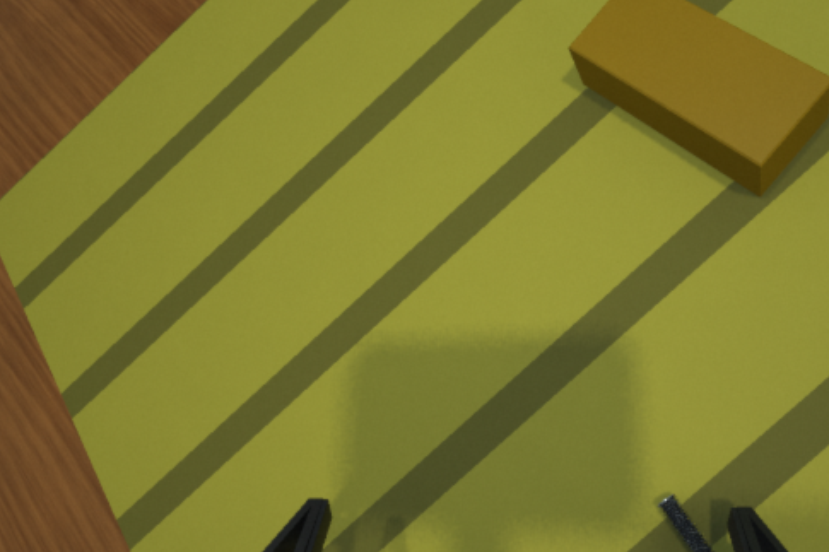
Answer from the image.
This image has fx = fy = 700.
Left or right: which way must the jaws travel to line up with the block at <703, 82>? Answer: Right
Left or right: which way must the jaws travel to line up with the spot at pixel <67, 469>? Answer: Left
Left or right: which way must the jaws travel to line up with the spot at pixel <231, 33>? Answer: Left
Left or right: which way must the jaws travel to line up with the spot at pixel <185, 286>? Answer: Left
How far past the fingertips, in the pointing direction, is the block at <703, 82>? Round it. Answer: Approx. 7 cm
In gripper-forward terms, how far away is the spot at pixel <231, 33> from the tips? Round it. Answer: Approx. 16 cm
